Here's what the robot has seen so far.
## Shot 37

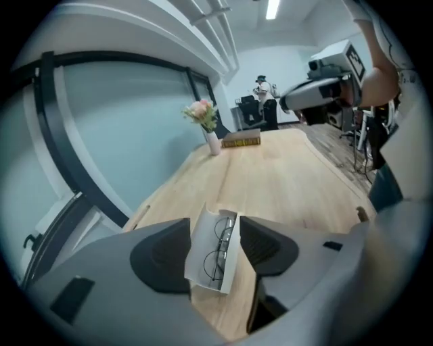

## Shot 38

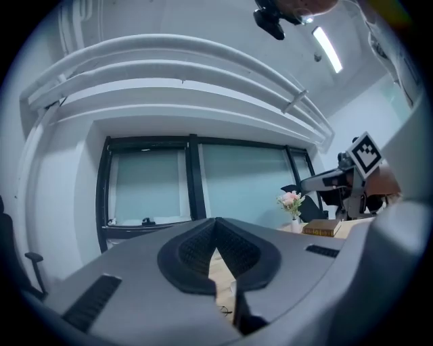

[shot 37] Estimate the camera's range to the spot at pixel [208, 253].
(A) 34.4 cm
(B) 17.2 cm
B
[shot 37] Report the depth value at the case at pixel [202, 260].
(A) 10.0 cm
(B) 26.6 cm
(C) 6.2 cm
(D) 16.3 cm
D
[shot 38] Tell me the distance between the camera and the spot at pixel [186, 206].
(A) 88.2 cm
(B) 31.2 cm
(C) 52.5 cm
A
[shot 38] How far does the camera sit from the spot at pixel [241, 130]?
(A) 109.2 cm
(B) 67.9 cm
A
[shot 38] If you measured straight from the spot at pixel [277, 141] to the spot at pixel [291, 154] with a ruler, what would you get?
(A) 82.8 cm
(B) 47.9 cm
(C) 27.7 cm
B
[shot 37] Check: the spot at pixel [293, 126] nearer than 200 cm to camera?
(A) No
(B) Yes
A
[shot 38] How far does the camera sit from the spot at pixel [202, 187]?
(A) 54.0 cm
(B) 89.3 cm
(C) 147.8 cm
B
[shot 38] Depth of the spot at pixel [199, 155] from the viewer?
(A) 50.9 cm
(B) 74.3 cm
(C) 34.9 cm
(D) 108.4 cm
D
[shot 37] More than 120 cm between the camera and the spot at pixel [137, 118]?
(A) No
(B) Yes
A
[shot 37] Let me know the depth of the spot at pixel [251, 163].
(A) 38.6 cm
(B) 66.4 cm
A
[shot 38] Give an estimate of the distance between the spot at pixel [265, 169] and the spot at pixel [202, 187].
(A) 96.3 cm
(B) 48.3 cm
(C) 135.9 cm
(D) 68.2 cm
A
